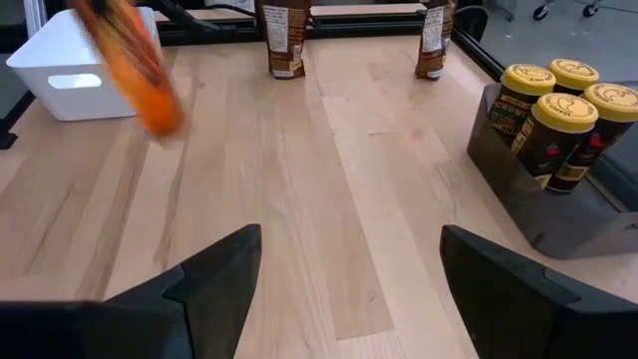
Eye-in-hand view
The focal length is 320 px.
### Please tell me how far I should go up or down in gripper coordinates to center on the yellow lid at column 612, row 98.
Go 2.3 centimeters up.

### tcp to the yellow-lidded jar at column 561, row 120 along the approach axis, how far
18.3 centimeters in the pointing direction.

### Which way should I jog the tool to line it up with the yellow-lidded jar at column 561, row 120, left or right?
Looks like right.

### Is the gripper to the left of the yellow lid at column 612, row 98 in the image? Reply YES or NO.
YES

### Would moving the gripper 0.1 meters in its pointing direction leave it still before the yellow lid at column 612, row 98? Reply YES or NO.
YES

